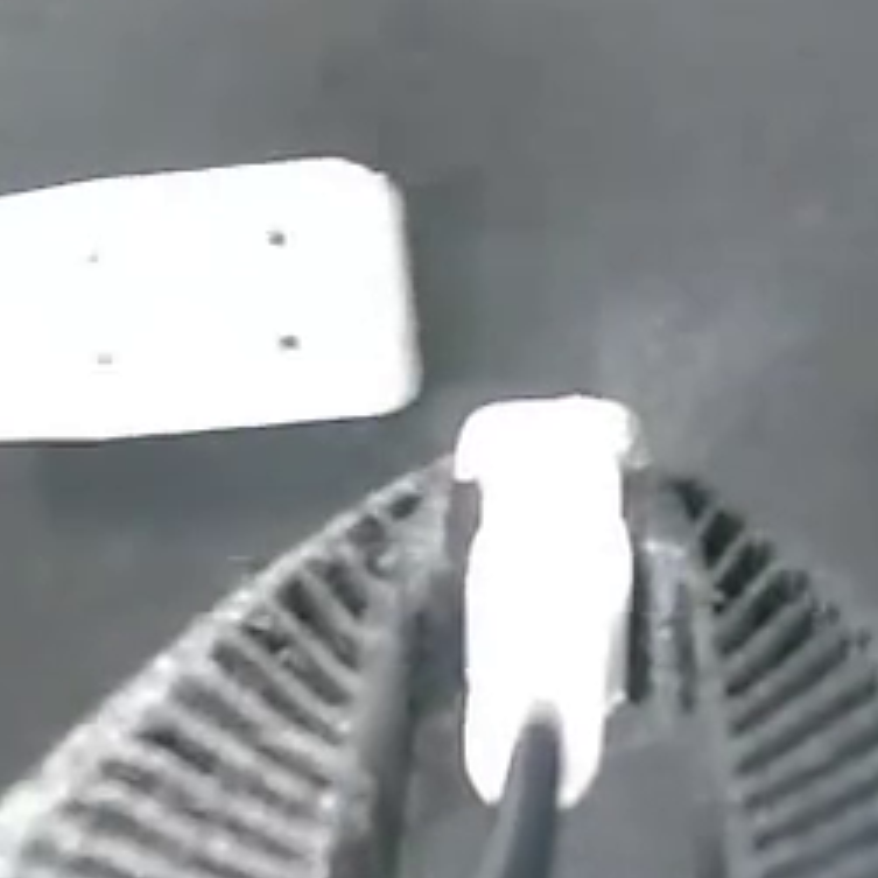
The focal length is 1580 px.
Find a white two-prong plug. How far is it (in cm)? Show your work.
Pixel: (547, 575)
Edge pixels: (463, 601), (631, 601)
Size in the image = 631 - 463 = 168 px
Actual size ≈ 1.2 cm
Distance = focal length * actual size / size in the image = 1580 * 1.2 / 168 = 11.3 cm
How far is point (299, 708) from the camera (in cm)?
9.9
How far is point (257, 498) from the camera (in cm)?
19.9
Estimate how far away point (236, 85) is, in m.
0.203
